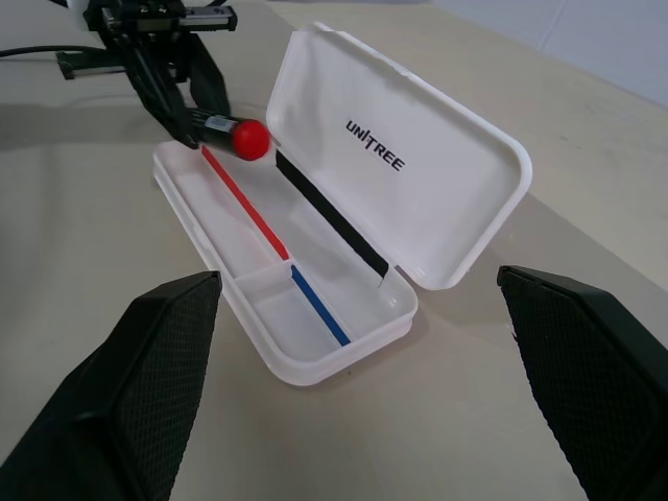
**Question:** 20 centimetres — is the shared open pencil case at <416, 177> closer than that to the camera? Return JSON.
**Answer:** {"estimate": false}

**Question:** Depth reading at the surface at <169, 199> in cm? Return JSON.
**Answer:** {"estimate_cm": 27.0}

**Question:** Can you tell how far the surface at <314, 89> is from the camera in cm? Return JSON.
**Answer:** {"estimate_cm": 28.7}

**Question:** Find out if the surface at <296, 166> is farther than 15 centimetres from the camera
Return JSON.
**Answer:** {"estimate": true}

